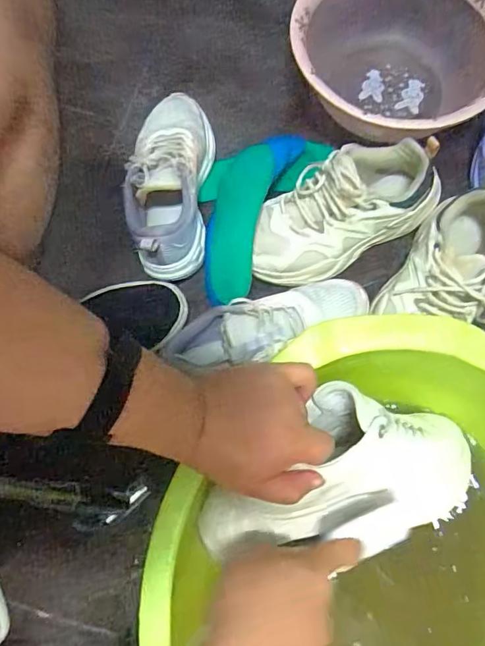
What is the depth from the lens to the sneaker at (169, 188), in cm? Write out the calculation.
Edge pixels: (177, 93), (156, 279)
Real span parallel to the image plane ≈ 23.8 cm
Apparent span = √((177 − 156)² + (279 − 93)²) = 187 px
Focal length ≈ 480 px
Distance from the camera = focal length × real span / apparent span = 480 × 23.8 / 187 = 61.1 cm
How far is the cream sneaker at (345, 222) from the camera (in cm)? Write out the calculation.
Edge pixels: (252, 263), (430, 158)
Real span parallel to the image plane ≈ 25.4 cm
Apparent span = √((430 − 252)² + (263 − 158)²) = 207 px
Distance from the camera = focal length × real span / apparent span = 480 × 25.4 / 207 = 58.9 cm
